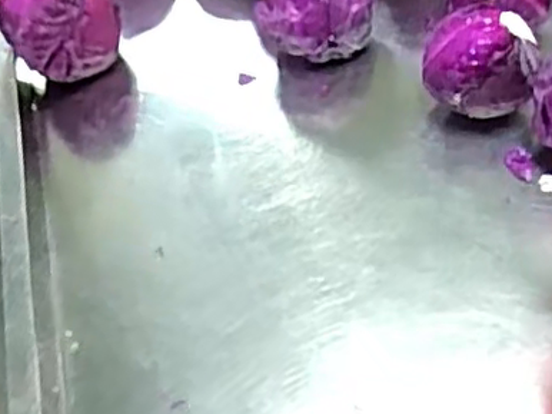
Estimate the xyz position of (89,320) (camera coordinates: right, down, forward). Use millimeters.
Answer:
(-139, 84, 653)

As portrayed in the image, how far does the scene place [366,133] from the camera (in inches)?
29.83

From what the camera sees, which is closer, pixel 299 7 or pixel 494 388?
pixel 494 388

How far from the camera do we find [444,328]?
1.986ft

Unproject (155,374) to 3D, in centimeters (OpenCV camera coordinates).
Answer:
(-8.3, 11.6, 60.7)

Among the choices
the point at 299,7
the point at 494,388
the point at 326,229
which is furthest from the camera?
the point at 299,7

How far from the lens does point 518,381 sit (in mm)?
571

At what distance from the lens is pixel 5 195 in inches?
27.48

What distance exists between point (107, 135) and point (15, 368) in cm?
29.7

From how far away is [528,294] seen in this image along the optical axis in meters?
0.615

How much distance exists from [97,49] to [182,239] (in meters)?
0.229

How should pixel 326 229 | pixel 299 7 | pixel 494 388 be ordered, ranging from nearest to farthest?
1. pixel 494 388
2. pixel 326 229
3. pixel 299 7

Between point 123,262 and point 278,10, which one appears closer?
point 123,262

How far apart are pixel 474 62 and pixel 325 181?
0.161 m

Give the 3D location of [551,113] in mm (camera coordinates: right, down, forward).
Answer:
(217, -73, 639)

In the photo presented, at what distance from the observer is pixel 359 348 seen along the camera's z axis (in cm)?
60.2

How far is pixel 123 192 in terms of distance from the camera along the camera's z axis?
0.757m

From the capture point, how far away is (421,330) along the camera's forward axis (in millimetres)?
605

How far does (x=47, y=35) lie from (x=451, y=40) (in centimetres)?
36.3

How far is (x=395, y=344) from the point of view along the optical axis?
60.1 cm

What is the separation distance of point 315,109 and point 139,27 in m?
0.240

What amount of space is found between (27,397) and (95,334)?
83 millimetres

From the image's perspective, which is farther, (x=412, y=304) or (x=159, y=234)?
(x=159, y=234)
